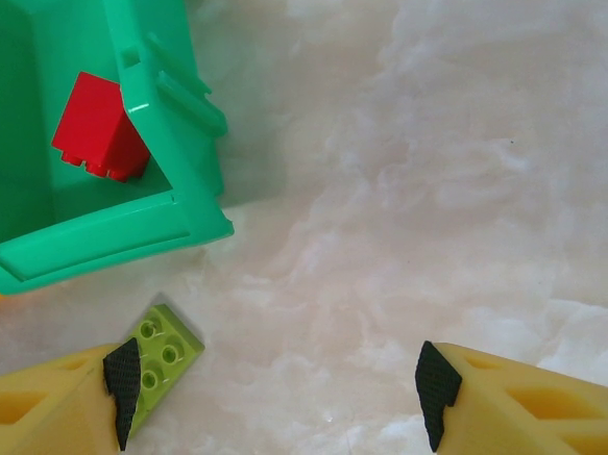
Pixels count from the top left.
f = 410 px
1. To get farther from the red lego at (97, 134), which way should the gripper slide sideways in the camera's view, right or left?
right
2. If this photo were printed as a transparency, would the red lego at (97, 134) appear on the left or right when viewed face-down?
right
